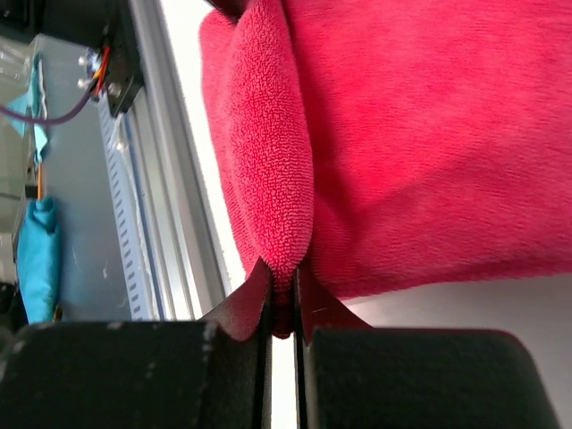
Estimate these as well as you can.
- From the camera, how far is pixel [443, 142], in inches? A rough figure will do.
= 4
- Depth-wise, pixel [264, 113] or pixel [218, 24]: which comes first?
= pixel [264, 113]
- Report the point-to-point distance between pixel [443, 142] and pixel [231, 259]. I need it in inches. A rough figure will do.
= 6
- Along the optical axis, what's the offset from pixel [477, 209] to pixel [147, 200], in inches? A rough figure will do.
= 8
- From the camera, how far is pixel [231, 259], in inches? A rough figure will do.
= 9
